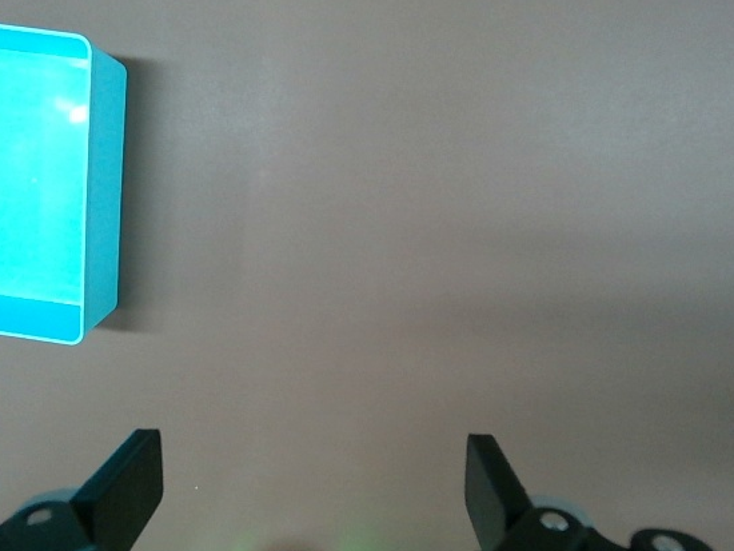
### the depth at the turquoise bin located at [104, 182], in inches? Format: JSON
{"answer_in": 22.9}

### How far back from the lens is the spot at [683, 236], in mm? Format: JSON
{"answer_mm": 635}

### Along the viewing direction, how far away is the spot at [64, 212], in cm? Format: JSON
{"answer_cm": 62.0}

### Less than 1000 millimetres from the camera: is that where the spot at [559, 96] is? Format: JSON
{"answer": true}

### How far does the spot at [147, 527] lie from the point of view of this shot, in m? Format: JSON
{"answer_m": 0.715}

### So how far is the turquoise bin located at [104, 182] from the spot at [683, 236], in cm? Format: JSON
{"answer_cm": 69.0}

